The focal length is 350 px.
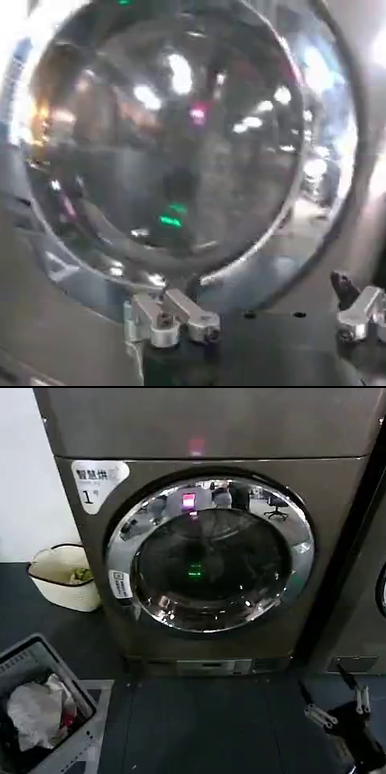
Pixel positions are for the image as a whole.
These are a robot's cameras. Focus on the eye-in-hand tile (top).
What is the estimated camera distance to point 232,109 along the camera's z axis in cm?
47.7

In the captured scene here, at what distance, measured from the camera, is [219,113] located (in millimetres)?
483

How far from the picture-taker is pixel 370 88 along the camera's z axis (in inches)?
15.76

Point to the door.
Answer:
(176, 137)

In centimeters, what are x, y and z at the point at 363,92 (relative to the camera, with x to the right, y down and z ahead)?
(21.0, -12.4, 40.2)

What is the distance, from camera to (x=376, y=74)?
39.8 centimetres

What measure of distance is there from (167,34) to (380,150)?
0.33 metres

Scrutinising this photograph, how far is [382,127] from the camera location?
39.7cm

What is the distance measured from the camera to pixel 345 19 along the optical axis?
407 millimetres

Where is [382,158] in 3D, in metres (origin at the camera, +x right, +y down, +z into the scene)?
(0.233, -0.044, 0.398)

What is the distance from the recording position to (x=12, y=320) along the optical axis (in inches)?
28.49

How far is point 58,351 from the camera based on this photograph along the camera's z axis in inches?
26.12
